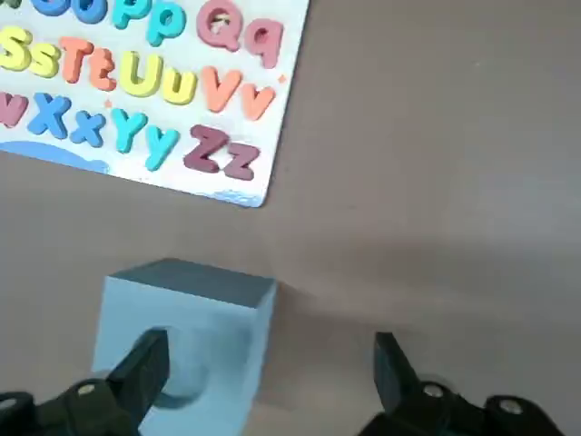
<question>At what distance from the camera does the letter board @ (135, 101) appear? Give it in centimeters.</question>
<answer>around 27.0 centimeters</answer>
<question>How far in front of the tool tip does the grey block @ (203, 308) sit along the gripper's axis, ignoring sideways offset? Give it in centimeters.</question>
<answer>around 4.0 centimeters</answer>
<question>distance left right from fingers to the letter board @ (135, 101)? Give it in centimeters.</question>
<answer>left 11.4 centimeters</answer>
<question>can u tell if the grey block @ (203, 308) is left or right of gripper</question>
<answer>left</answer>
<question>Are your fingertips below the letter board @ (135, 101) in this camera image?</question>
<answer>yes</answer>
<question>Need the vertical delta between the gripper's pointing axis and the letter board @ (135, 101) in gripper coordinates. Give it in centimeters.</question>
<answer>up 12.9 centimeters</answer>
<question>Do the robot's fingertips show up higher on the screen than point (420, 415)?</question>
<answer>yes</answer>
